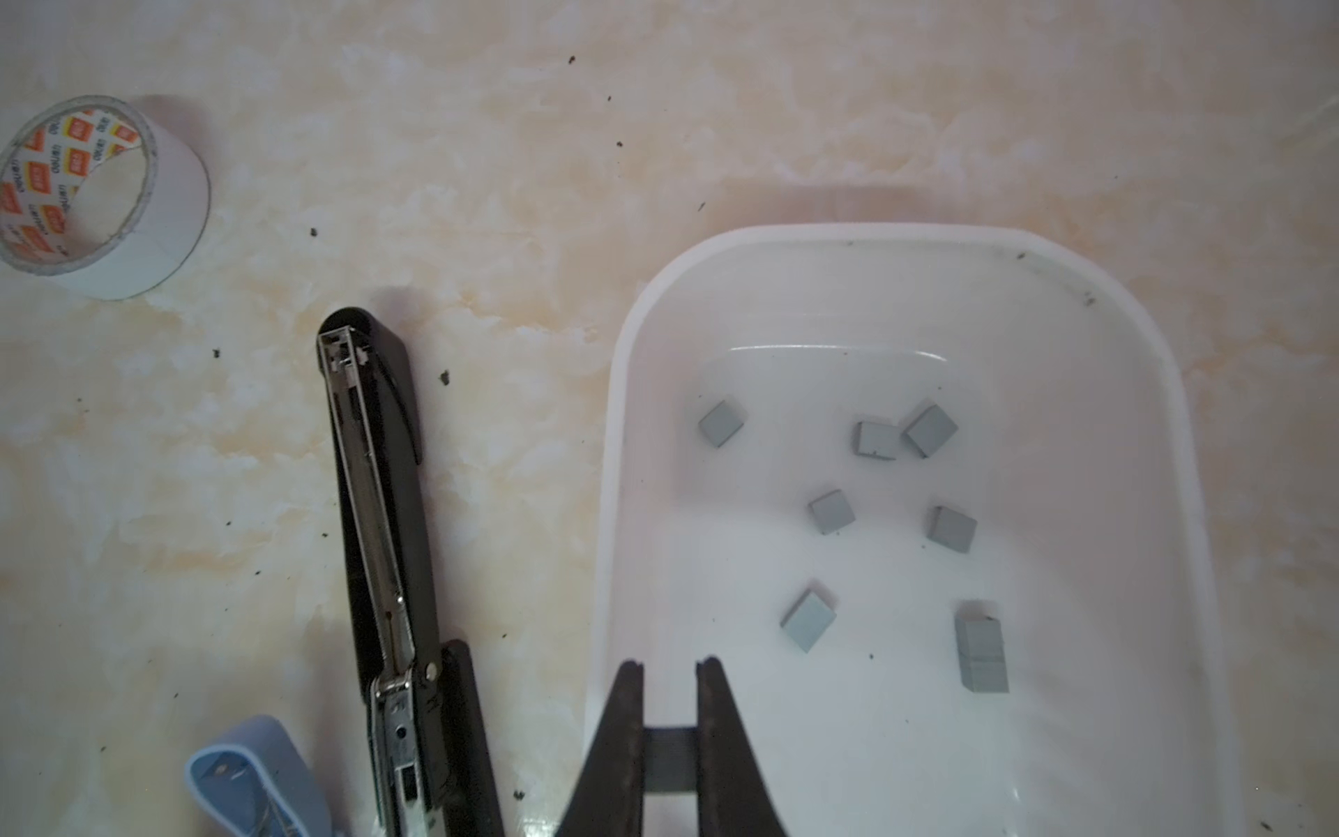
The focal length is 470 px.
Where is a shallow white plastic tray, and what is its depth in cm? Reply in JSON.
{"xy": [834, 323], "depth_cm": 19.5}
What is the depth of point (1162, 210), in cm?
20.7
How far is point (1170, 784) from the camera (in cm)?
12.9
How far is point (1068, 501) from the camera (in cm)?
16.3
